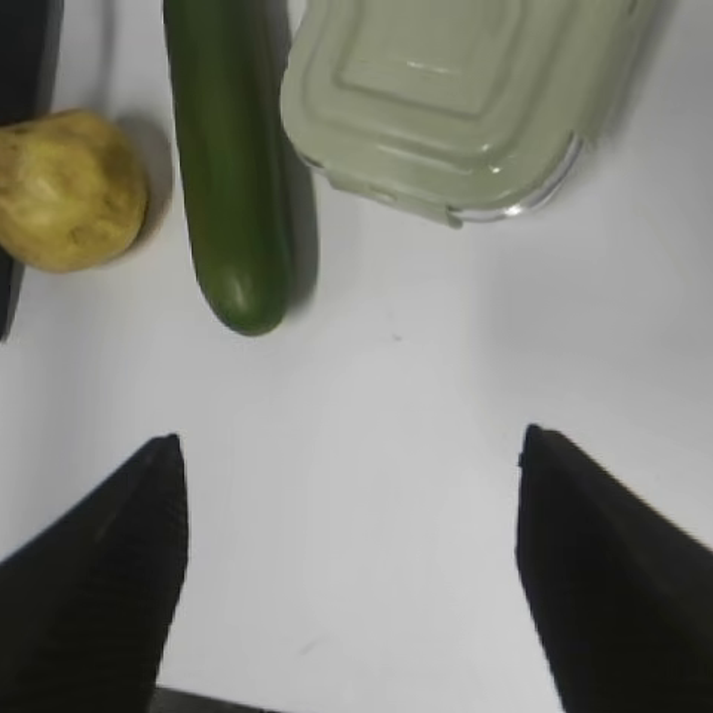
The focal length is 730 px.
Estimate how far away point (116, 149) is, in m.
0.299
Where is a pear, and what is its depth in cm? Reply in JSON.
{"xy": [54, 184], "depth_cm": 29.0}
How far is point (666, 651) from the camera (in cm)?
6.9
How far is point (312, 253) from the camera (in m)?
0.299
